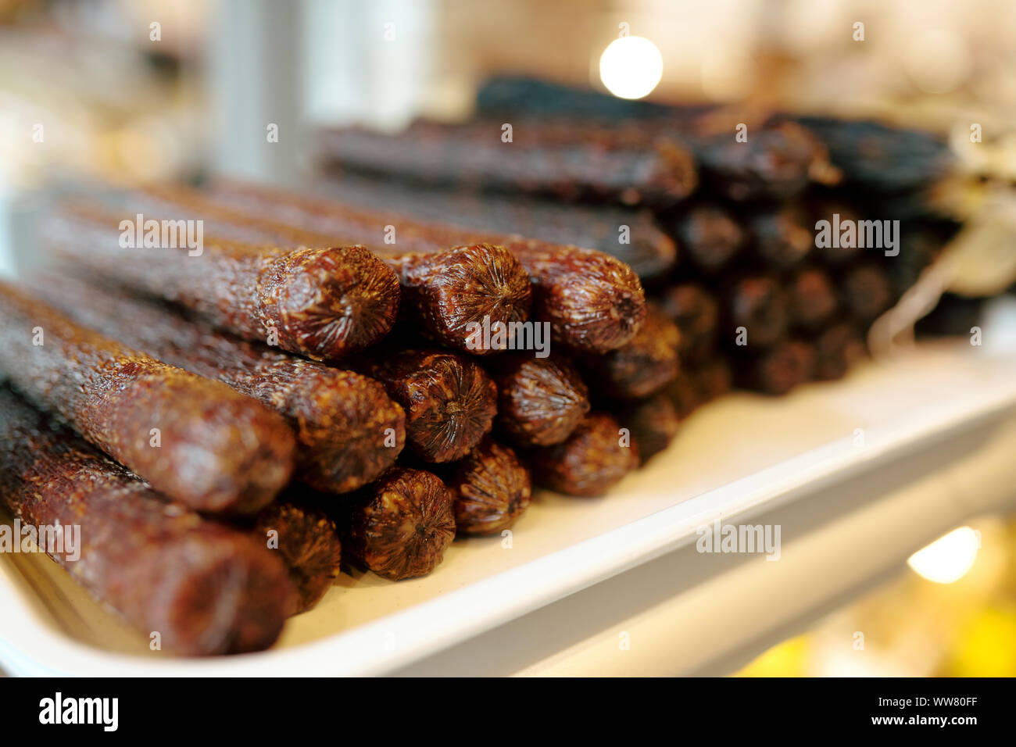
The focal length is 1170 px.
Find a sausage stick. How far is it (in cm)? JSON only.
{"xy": [552, 270], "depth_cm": 39.2}
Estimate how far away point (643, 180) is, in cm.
44.4
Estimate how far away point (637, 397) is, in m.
0.422
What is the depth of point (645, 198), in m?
0.448
